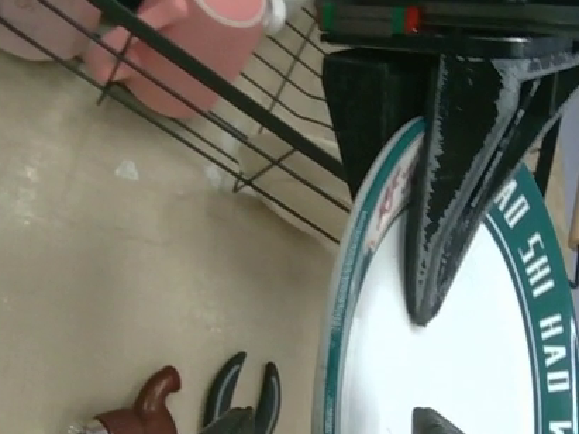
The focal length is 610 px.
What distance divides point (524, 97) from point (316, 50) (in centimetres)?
44.4

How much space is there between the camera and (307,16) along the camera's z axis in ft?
2.003

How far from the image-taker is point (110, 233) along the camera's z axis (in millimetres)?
458

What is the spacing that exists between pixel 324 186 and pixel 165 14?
0.691 feet

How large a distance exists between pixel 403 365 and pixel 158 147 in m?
0.359

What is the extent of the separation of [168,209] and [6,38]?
156mm

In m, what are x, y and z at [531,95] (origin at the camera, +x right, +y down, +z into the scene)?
(0.079, -0.040, 0.196)

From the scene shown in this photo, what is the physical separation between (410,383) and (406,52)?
0.322 ft

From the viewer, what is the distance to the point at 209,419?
0.441 metres

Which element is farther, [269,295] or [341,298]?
[269,295]

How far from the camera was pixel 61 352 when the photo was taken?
1.367ft

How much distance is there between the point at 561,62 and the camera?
0.574 feet

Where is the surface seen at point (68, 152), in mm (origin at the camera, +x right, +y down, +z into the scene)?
(-159, -46, 462)

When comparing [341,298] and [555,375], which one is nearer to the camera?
[341,298]

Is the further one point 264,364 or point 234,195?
point 234,195

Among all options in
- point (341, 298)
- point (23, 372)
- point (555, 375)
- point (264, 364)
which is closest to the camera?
point (341, 298)

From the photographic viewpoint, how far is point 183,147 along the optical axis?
508 millimetres

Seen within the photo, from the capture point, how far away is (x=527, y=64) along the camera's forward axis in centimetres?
15.7

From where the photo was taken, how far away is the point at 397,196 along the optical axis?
0.171 metres

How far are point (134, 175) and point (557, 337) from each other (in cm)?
33.6

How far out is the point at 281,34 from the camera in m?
0.587

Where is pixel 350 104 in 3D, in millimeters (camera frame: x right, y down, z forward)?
(18, -33, 181)

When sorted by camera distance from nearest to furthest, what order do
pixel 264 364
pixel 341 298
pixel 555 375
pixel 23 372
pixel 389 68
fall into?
pixel 341 298 < pixel 389 68 < pixel 555 375 < pixel 23 372 < pixel 264 364
